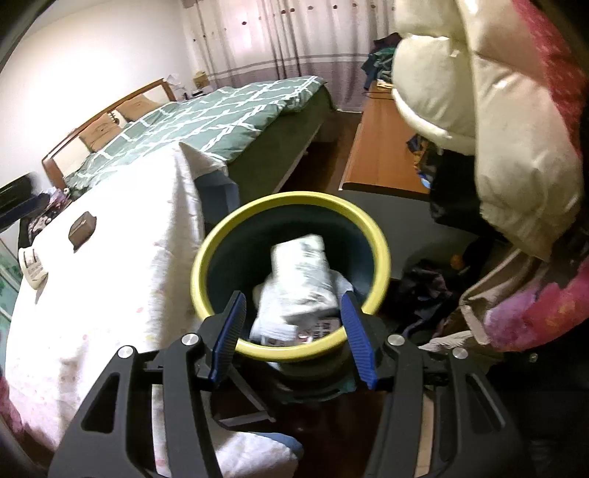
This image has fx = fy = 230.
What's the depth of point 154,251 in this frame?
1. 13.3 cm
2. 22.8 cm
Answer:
2
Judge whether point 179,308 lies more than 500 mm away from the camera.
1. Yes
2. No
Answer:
2
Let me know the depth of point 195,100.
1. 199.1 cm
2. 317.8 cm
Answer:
1
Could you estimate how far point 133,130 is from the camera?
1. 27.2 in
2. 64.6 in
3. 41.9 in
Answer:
2
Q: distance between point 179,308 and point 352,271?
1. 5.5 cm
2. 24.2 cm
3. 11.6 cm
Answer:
2
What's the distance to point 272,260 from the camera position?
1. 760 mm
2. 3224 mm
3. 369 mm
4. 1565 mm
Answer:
3
